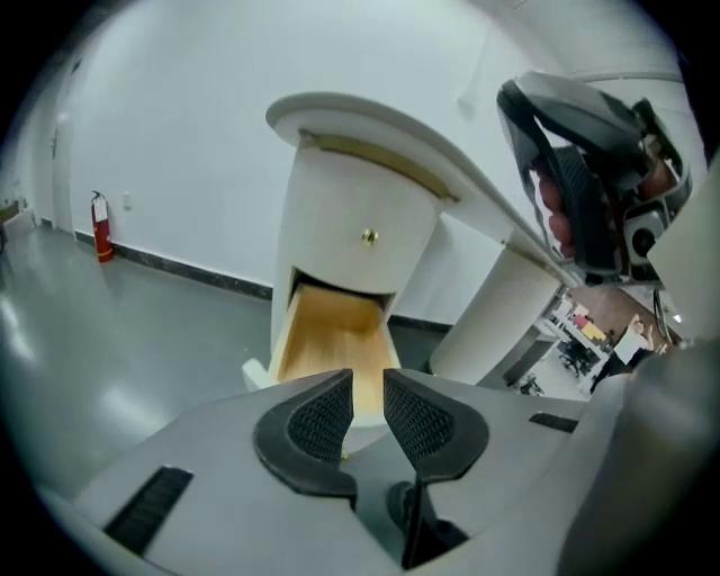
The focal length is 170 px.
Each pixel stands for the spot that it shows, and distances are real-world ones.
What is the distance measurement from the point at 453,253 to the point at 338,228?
84.1cm

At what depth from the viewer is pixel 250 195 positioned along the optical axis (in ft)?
2.057

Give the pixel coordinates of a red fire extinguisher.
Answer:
(101, 224)

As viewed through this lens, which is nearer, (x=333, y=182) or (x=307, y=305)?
(x=333, y=182)

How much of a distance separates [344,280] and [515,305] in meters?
0.683

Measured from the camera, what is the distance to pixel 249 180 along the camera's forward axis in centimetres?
59.5

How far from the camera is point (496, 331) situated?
0.606 m

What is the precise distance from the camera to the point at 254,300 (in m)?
0.828

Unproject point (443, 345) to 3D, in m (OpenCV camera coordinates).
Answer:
(0.441, 0.317, 0.842)

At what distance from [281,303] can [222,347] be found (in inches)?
18.25

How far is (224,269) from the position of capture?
77.2 centimetres

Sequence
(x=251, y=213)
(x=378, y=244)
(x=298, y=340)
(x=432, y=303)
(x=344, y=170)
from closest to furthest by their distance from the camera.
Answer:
(x=344, y=170) → (x=378, y=244) → (x=298, y=340) → (x=251, y=213) → (x=432, y=303)

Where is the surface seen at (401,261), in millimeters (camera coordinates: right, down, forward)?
(81, -54, 346)

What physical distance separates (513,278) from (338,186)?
0.709 metres

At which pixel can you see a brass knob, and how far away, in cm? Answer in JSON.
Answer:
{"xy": [368, 236], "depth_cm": 29.2}

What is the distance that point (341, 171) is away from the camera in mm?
248

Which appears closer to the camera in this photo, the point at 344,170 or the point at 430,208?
the point at 344,170

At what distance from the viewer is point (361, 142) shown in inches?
8.80

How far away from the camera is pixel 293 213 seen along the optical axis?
0.317m
